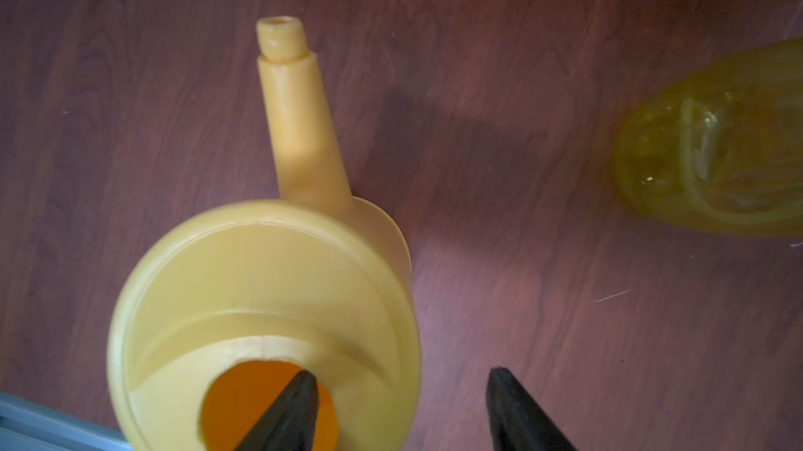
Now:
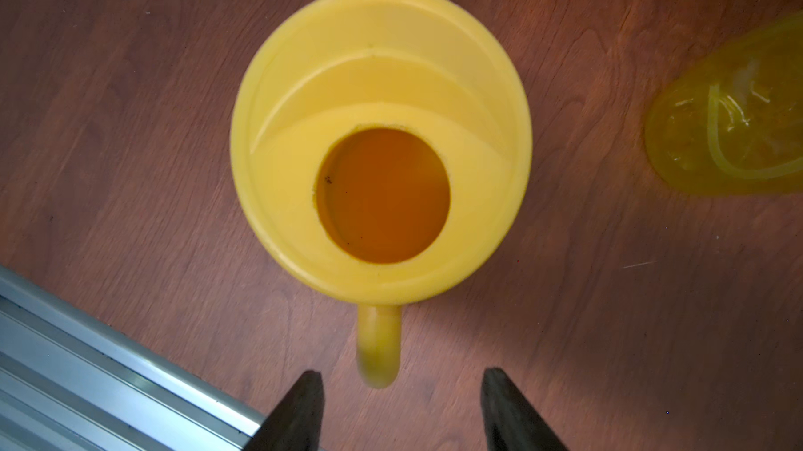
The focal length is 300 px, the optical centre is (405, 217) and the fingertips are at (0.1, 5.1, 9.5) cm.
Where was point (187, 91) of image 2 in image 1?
[129, 192]
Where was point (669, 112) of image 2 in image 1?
[641, 131]
